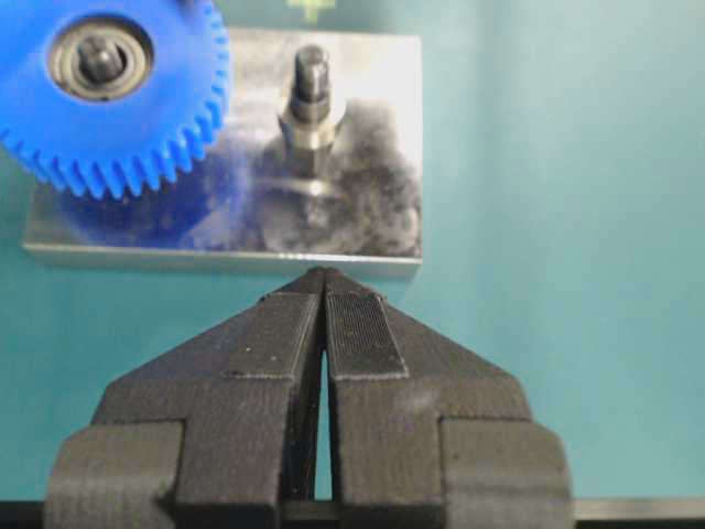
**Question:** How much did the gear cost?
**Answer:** Can't tell from the photo.

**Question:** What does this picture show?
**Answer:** A dark two-fingered gripper points toward a shiny metal plate that holds a blue toothed gear on a shaft and an empty upright metal post, all on a teal surface.

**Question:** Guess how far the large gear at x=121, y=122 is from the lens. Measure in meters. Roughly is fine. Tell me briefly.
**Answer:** The depth at the large gear at x=121, y=122 is 0.23 meters.

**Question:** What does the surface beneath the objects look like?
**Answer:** It is a plain, smooth, teal-green surface.

